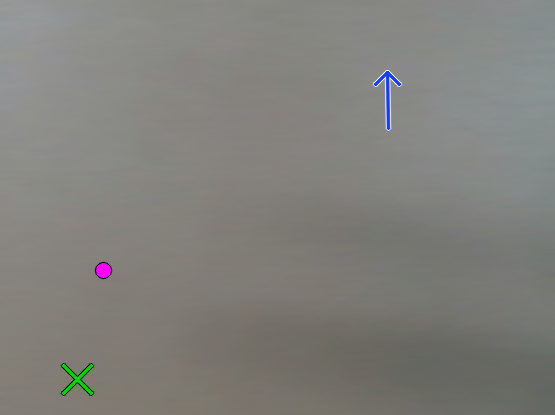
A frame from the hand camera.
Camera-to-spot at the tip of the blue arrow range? 23.5 in
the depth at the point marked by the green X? 23.2 in
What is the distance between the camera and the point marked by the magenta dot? 23.0 in
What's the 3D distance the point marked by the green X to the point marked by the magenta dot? 3.4 in
